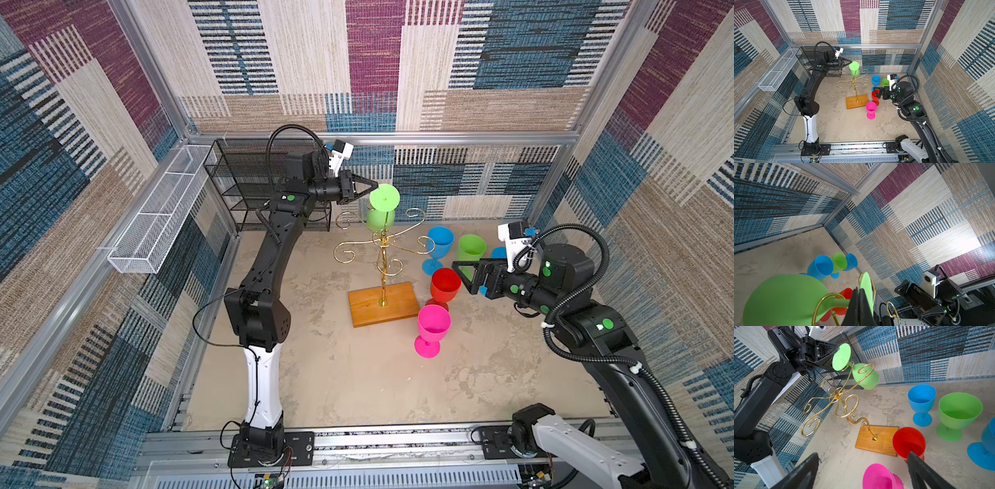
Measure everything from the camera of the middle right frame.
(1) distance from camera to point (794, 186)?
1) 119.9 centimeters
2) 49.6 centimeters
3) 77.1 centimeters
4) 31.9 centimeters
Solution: 4
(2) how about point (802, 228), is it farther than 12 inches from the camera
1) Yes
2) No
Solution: 1
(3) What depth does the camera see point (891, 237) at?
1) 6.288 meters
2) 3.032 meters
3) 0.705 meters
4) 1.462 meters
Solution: 3
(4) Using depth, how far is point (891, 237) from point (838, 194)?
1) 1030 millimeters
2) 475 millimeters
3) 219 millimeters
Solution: 2
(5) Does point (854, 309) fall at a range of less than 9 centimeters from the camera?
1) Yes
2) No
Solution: 1
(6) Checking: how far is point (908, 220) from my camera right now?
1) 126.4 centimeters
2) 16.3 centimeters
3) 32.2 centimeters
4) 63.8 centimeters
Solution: 4
